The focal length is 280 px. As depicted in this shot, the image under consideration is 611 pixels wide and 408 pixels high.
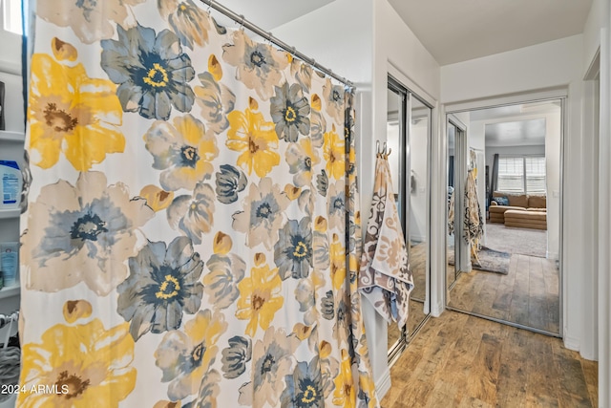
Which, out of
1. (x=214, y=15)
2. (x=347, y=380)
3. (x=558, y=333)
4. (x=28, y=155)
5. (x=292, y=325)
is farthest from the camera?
(x=558, y=333)

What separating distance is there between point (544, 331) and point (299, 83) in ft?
9.57

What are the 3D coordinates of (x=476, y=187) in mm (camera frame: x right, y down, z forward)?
(1817, -172, 3012)

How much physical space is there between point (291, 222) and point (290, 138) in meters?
0.39

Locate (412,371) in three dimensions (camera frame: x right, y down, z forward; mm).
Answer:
(762, 1185, 2014)

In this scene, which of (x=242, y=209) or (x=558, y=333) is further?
(x=558, y=333)

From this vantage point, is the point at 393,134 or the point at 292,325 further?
the point at 393,134

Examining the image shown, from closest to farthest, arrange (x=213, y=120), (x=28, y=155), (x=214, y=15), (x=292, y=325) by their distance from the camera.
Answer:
(x=28, y=155) → (x=213, y=120) → (x=292, y=325) → (x=214, y=15)

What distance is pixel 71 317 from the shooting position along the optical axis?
697 mm

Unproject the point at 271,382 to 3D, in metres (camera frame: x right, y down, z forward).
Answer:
(-0.14, 0.76, 1.21)

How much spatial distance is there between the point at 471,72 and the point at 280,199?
254 centimetres

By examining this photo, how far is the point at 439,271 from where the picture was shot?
2885mm

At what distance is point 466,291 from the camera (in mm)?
3043

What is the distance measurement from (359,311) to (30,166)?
1524mm

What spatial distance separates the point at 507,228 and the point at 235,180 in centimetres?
296

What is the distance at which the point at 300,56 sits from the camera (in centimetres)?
142

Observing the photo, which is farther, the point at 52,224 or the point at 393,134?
the point at 393,134

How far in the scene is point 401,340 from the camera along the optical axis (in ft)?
7.50

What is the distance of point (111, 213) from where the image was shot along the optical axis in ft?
2.50

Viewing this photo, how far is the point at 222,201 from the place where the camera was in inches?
40.4

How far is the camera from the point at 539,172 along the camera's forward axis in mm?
2637

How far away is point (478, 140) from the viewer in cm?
296

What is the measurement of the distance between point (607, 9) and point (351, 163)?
1.42 m
